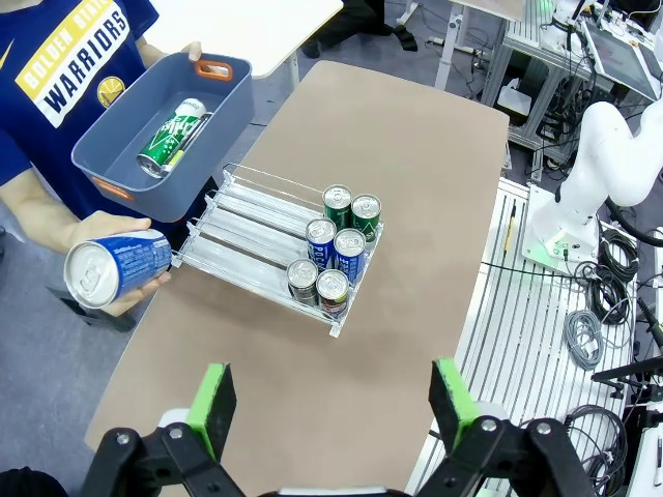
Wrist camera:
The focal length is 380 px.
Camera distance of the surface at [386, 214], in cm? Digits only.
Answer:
79.1
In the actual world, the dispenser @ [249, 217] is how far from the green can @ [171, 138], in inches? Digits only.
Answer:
12.0
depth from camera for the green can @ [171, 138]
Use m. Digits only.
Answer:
0.504
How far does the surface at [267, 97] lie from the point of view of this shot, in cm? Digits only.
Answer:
229.4
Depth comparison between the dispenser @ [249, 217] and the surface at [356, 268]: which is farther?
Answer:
dispenser @ [249, 217]
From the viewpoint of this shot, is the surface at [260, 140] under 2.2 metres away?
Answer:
yes
